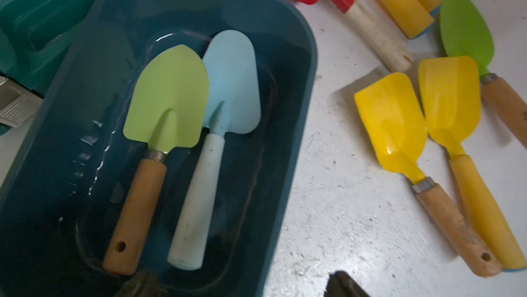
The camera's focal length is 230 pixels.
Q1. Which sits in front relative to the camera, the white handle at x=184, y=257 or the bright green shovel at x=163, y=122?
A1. the white handle

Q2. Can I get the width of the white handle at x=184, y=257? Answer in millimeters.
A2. 23 mm

